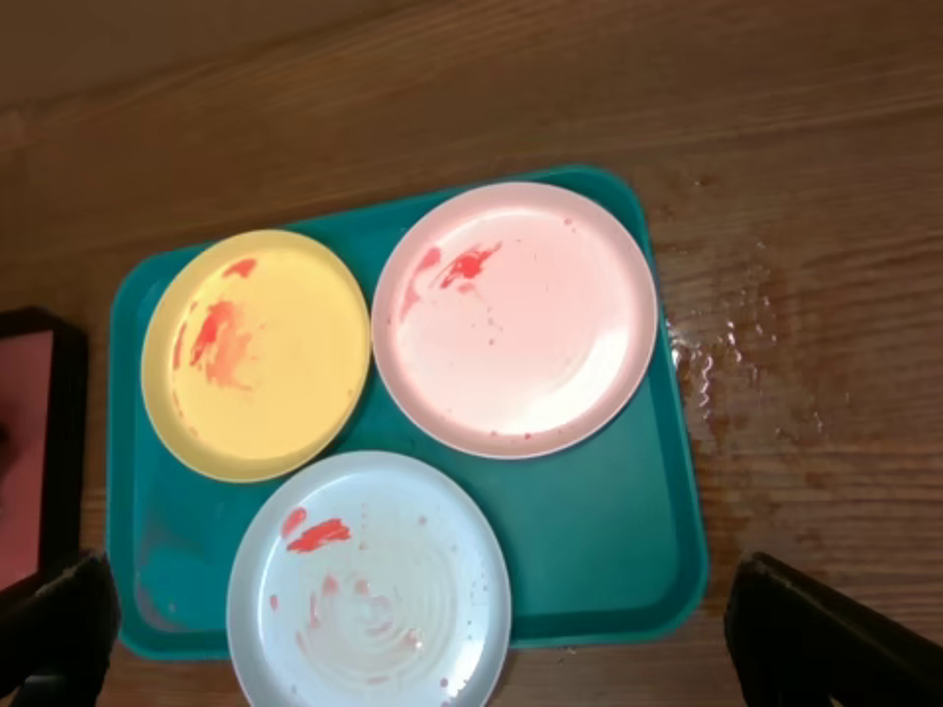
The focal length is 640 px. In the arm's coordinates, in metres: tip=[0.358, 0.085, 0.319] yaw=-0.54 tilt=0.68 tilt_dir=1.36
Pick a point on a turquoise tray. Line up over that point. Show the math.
Turquoise tray: pixel (592, 507)
Going straight down, the gripper lands at: (550, 511)
Error right in the image ~ 0.026 m
Error up in the image ~ 0.003 m
Image right, in the arm's axes = (cos(yaw), sin(yaw)) = (cos(-0.54), sin(-0.54)) = (0.858, -0.514)
Image up, in the arm's axes = (-sin(yaw), cos(yaw)) = (0.514, 0.858)
Move = error right * image right + error up * image up = 0.026 * (0.858, -0.514) + 0.003 * (0.514, 0.858) = (0.024, -0.011) m
Goal = tip + move = (0.358, 0.085) + (0.024, -0.011) = (0.382, 0.074) m
Length of the move = sqrt(0.024**2 + (-0.011)**2) = 0.026 m
Already lined up (within 0.02 m)? 0.026 >= 0.02, so no
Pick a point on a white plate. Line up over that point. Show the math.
White plate: pixel (370, 592)
Going straight down, the gripper lands at: (550, 511)
Error right in the image ~ -0.114 m
Error up in the image ~ -0.052 m
Image right, in the arm's axes = (cos(yaw), sin(yaw)) = (cos(-0.54), sin(-0.54)) = (0.858, -0.514)
Image up, in the arm's axes = (-sin(yaw), cos(yaw)) = (0.514, 0.858)
Move = error right * image right + error up * image up = -0.114 * (0.858, -0.514) + (-0.052) * (0.514, 0.858) = (-0.125, 0.014) m
Goal = tip + move = (0.358, 0.085) + (-0.125, 0.014) = (0.233, 0.099) m
Length of the move = sqrt((-0.125)**2 + 0.014**2) = 0.126 m
Already lined up (within 0.02 m)? 0.126 >= 0.02, so no
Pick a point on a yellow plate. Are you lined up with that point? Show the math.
Yellow plate: pixel (256, 354)
Going straight down, the gripper lands at: (550, 511)
Error right in the image ~ -0.213 m
Error up in the image ~ 0.110 m
Image right, in the arm's axes = (cos(yaw), sin(yaw)) = (cos(-0.54), sin(-0.54)) = (0.858, -0.514)
Image up, in the arm's axes = (-sin(yaw), cos(yaw)) = (0.514, 0.858)
Move = error right * image right + error up * image up = -0.213 * (0.858, -0.514) + 0.110 * (0.514, 0.858) = (-0.126, 0.204) m
Goal = tip + move = (0.358, 0.085) + (-0.126, 0.204) = (0.232, 0.289) m
Length of the move = sqrt((-0.126)**2 + 0.204**2) = 0.240 m
Lined up (within 0.02 m)? 0.240 >= 0.02, so no
